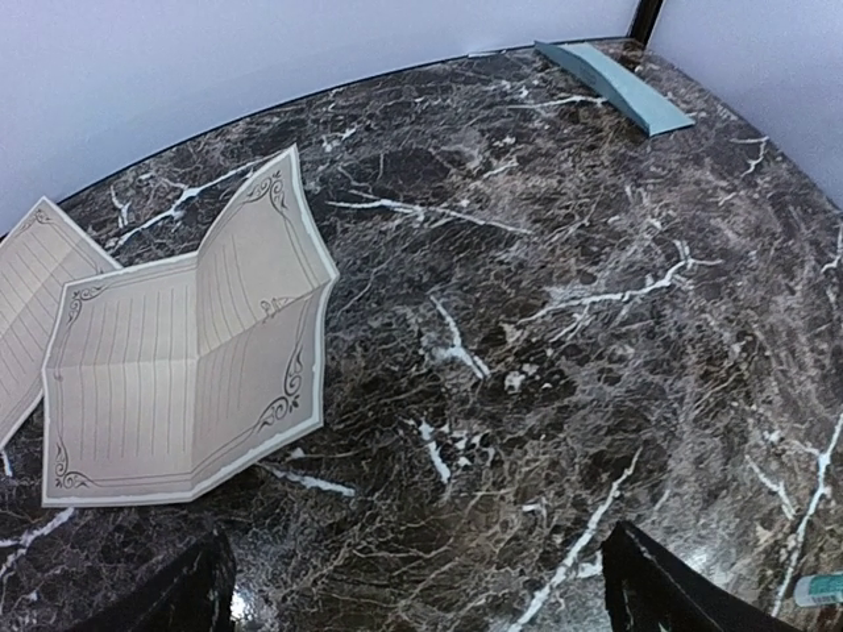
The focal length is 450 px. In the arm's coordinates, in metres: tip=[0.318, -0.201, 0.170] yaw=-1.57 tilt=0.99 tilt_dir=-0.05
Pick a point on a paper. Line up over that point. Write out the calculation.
Paper: at (182, 368)
Where the gripper would land: (399, 569)
Offset right in the image: about -0.148 m
Offset up in the image: about 0.120 m
Image right, in the arm's axes = (cos(yaw), sin(yaw)) = (cos(-1.57), sin(-1.57)) = (0.001, -1.000)
Image up, in the arm's axes = (-sin(yaw), cos(yaw)) = (1.000, 0.001)
Move = offset right * image right + offset up * image up = -0.148 * (0.001, -1.000) + 0.120 * (1.000, 0.001) = (0.120, 0.148) m
New position = tip + move = (0.318, -0.201) + (0.120, 0.148) = (0.438, -0.053) m
Length of the move = sqrt(0.120^2 + 0.148^2) = 0.191 m
Lined up to begin with (within 0.02 m)? 0.191 >= 0.02, so no
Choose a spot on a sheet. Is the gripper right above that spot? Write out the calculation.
Sheet: at (48, 253)
Where the gripper would land: (399, 569)
Offset right in the image: about -0.319 m
Offset up in the image: about 0.216 m
Image right, in the arm's axes = (cos(yaw), sin(yaw)) = (cos(-1.57), sin(-1.57)) = (0.001, -1.000)
Image up, in the arm's axes = (-sin(yaw), cos(yaw)) = (1.000, 0.001)
Move = offset right * image right + offset up * image up = -0.319 * (0.001, -1.000) + 0.216 * (1.000, 0.001) = (0.216, 0.319) m
New position = tip + move = (0.318, -0.201) + (0.216, 0.319) = (0.534, 0.118) m
Length of the move = sqrt(0.216^2 + 0.319^2) = 0.385 m
Lined up (within 0.02 m)? 0.385 >= 0.02, so no
